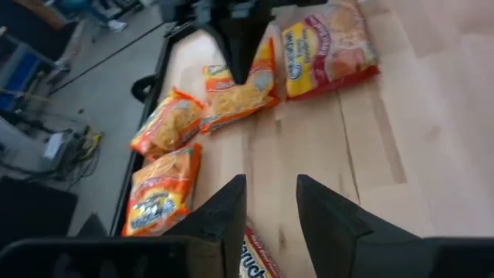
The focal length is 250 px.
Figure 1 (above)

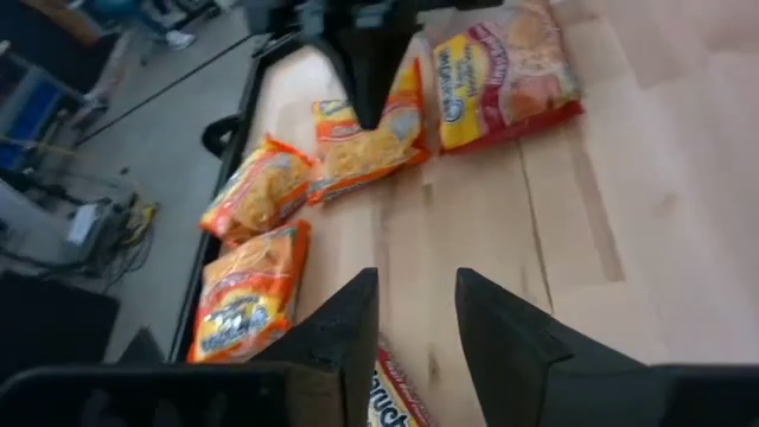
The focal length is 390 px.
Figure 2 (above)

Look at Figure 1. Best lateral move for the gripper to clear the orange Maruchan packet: right.
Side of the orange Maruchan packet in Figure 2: left.
